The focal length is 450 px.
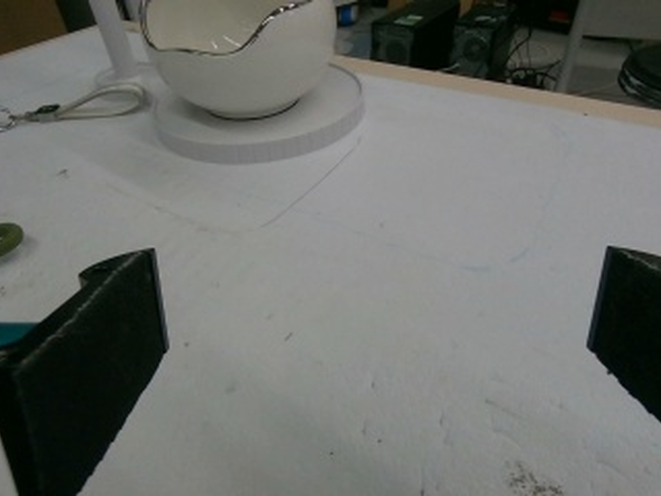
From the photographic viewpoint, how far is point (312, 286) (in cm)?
21.6

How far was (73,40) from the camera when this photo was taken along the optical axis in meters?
0.543

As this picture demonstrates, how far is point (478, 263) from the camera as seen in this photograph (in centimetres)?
22.2

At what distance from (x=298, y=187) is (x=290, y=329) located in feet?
0.365

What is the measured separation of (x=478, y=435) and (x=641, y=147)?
24.4 centimetres

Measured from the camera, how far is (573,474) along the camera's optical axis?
147 mm

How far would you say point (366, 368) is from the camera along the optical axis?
0.593ft

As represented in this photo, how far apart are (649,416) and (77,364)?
0.606ft

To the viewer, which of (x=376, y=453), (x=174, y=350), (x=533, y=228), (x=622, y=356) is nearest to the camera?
(x=622, y=356)

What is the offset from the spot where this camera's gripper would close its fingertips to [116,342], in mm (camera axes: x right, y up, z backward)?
(-43, -9, 39)

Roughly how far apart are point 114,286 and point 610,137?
33.7 cm

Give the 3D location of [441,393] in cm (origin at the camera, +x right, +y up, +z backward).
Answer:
(4.2, -5.5, -17.1)

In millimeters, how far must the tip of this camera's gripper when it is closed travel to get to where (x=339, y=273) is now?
110

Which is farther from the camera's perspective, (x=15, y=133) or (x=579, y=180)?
(x=15, y=133)

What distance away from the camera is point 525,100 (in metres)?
0.360

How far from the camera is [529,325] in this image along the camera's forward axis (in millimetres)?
193

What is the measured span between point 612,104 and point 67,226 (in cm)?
39.6

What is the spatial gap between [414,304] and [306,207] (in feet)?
0.305

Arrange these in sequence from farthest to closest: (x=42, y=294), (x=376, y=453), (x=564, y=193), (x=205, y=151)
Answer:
(x=205, y=151), (x=564, y=193), (x=42, y=294), (x=376, y=453)

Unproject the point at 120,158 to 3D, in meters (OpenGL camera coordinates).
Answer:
(-0.150, 0.064, -0.320)

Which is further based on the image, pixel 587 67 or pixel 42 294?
pixel 587 67

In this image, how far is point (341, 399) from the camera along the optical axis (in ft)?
0.561

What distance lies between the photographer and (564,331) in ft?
0.623

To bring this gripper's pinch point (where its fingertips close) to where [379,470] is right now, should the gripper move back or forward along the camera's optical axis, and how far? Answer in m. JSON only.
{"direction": "forward", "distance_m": 0.039}

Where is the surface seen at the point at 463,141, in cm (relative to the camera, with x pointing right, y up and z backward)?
(9.3, 7.4, -31.2)

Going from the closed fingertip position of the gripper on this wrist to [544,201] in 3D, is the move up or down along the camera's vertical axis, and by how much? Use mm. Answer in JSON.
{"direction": "up", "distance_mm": 33}

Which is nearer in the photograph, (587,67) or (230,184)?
(230,184)
